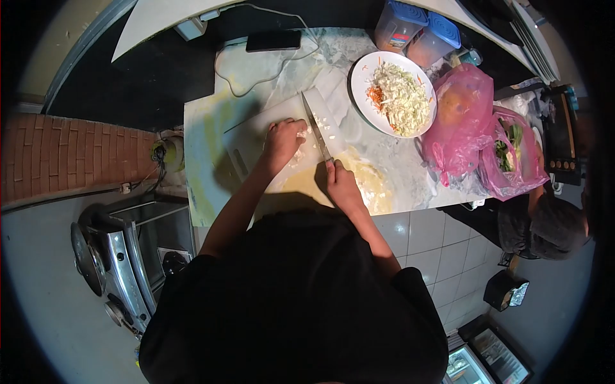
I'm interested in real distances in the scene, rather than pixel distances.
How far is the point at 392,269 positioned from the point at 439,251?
65.63 inches

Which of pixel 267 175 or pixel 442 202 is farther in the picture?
pixel 442 202

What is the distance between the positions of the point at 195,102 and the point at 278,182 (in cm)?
37.0

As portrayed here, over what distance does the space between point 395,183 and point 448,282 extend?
192.7 cm

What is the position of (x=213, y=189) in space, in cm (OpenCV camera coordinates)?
(-25.2, -0.4, 53.3)

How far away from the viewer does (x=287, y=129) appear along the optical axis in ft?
1.288

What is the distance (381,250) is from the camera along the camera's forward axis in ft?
1.260

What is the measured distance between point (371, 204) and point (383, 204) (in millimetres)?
37

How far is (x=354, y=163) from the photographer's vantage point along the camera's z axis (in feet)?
1.663

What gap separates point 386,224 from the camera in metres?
1.449

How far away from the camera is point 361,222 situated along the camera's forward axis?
15.39 inches

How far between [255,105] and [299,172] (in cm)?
22.6

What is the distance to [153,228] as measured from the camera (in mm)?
1420

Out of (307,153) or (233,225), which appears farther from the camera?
(307,153)

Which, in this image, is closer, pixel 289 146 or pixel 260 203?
pixel 289 146

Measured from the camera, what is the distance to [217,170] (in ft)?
1.718

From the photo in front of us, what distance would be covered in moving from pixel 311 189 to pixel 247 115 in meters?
0.270

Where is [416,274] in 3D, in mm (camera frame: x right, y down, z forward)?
(227, 163, 313)

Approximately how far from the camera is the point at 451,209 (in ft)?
3.723

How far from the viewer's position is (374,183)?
0.509m

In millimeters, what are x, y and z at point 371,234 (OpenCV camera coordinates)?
(148, 90, 388)
